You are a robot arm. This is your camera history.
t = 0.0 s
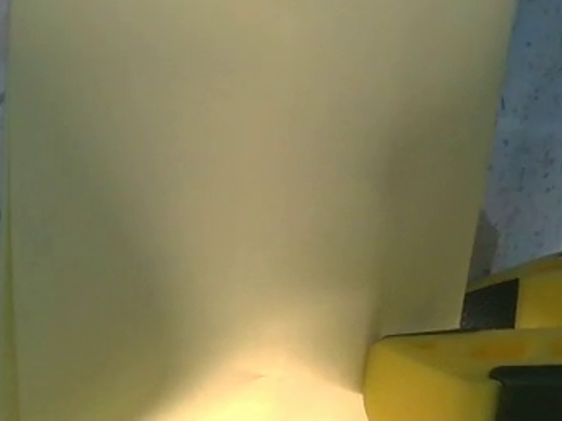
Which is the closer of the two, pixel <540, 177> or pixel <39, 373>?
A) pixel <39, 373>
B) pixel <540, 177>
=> A
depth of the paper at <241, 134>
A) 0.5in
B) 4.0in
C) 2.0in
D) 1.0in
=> B
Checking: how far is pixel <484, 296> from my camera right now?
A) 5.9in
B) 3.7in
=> A
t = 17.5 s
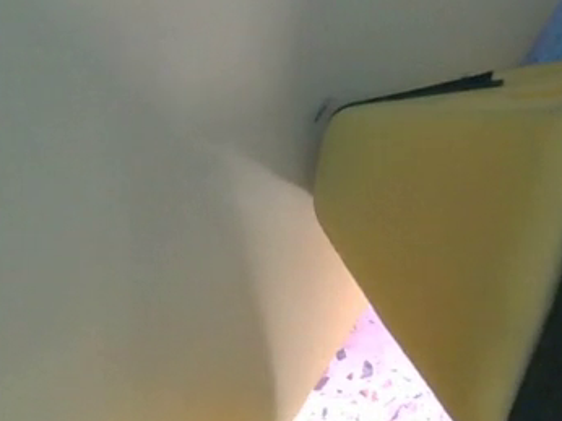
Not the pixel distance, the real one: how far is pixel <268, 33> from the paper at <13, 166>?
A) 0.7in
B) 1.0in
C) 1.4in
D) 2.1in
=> C
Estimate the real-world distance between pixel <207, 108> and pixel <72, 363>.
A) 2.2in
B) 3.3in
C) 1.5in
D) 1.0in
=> C
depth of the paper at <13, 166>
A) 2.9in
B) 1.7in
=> A
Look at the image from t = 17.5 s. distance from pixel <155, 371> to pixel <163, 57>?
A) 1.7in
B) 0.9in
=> A
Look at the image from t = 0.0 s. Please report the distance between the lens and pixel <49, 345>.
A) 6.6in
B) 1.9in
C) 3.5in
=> C
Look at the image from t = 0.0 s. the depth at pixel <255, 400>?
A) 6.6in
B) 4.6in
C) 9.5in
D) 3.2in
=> B
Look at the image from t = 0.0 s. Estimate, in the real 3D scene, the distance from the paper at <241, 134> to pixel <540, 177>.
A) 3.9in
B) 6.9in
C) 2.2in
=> A
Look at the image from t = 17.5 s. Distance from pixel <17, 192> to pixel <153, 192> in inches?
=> 0.7in
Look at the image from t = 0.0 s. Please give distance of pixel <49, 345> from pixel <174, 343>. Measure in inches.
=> 0.8in
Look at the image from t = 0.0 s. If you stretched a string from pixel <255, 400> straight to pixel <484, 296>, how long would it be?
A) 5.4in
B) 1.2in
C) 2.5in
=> C
